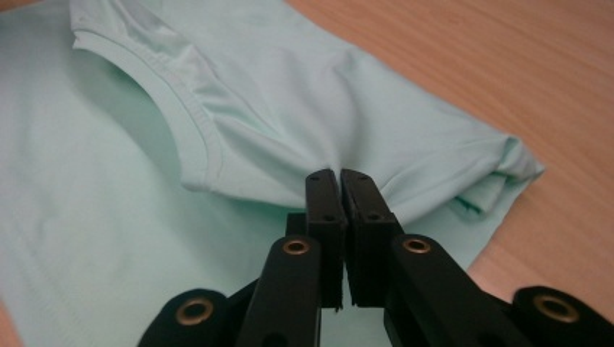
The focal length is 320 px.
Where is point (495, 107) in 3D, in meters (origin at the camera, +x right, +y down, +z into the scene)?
(0.139, -0.048, 0.230)

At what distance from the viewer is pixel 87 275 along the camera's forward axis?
0.543 feet

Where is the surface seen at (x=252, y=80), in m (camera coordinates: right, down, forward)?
(-0.038, -0.066, 0.222)

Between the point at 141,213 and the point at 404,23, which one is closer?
the point at 141,213

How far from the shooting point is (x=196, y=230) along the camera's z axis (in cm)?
18.1

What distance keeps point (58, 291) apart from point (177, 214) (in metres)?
0.07

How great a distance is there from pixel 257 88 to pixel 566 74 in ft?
0.84

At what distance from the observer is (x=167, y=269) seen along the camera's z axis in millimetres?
170

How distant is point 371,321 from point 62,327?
148 millimetres

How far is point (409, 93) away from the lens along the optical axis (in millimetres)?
225

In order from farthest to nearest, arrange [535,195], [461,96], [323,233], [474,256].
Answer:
1. [461,96]
2. [535,195]
3. [474,256]
4. [323,233]

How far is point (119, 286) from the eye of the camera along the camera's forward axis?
164 mm

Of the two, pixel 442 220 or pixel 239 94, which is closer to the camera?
pixel 442 220

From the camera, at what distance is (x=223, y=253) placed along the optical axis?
0.17 metres

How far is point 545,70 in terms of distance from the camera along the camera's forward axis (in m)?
0.26

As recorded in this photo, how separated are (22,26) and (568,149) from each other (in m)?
0.42

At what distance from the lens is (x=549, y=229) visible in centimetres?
17.9
